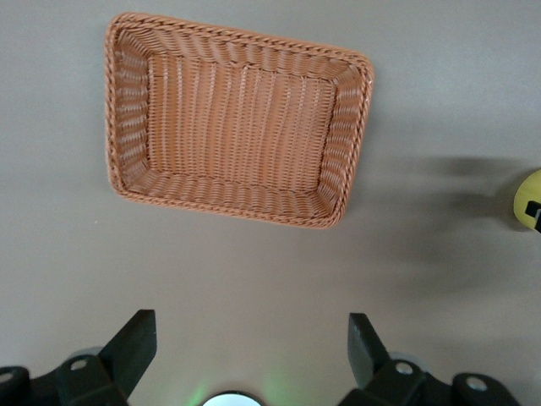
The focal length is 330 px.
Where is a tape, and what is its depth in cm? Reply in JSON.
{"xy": [528, 199], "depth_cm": 51.5}
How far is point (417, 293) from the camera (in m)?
0.602
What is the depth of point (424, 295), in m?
0.604
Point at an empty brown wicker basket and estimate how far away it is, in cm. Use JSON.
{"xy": [237, 38], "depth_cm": 40.7}
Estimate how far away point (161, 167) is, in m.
0.516
